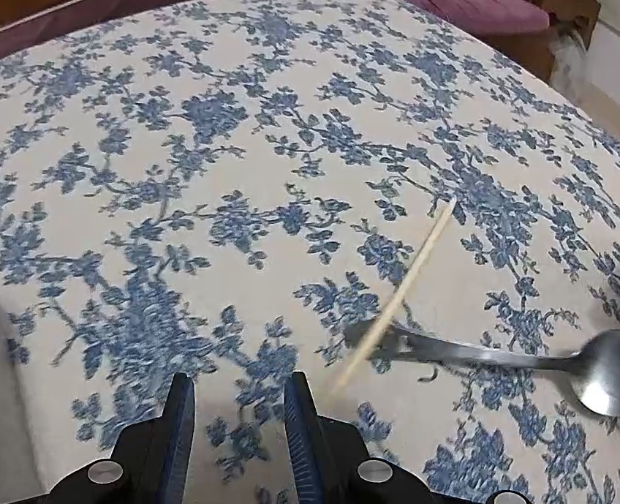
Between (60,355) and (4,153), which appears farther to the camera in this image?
(4,153)

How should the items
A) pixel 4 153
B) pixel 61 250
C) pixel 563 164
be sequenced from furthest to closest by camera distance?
pixel 563 164 > pixel 4 153 > pixel 61 250

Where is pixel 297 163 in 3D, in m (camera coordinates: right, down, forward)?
(-0.007, -0.059, 0.298)

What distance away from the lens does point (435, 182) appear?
298 mm

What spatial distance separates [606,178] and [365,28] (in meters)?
0.30

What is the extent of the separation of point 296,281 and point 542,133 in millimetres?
282

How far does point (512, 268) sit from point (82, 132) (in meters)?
0.32

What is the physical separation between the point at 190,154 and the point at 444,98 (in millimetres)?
230

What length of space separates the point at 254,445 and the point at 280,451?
0.01 m

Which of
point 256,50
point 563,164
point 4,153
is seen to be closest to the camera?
point 4,153

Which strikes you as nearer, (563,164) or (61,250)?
(61,250)

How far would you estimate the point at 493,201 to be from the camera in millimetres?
291

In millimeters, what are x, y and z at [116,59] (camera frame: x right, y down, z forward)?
(-189, -200, 397)

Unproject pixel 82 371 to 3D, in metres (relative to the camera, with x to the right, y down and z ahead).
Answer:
(-0.108, 0.058, 0.190)

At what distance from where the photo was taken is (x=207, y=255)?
0.24m

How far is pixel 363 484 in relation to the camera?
2.98 inches

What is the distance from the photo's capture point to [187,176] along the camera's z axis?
0.930 ft

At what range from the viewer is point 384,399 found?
0.20 meters

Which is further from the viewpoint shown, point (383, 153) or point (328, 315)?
point (383, 153)

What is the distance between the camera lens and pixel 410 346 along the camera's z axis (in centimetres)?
21.6

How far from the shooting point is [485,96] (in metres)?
0.39

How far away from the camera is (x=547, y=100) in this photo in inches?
16.01

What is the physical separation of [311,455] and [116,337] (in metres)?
0.15
